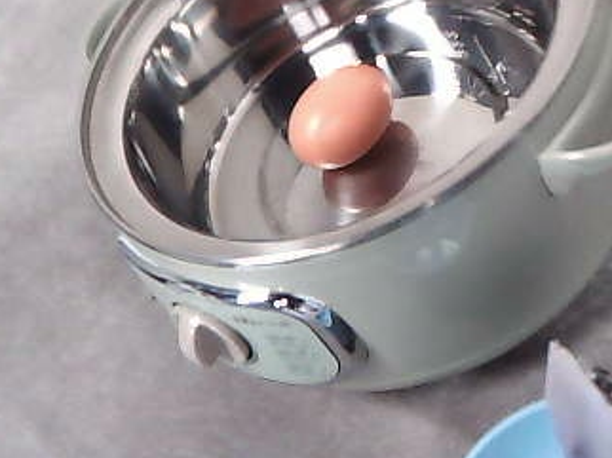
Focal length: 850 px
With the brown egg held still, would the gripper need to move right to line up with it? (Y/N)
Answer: Y.
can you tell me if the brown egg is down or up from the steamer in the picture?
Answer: Up.
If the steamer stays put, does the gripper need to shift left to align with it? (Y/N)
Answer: N.
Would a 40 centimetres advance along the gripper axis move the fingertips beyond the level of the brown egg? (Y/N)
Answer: Y.
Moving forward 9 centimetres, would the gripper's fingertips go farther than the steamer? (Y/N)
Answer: N.
